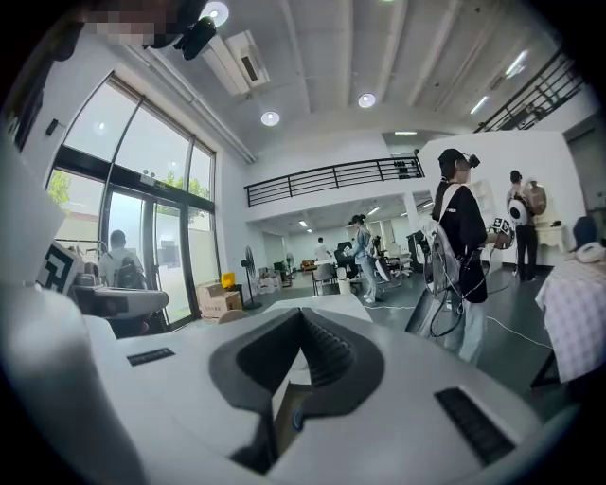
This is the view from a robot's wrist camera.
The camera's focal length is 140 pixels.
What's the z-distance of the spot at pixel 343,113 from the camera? Estimated at 405 cm.
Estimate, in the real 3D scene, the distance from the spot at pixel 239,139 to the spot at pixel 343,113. About 373 cm apart.
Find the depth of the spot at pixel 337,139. About 417 cm from the camera.
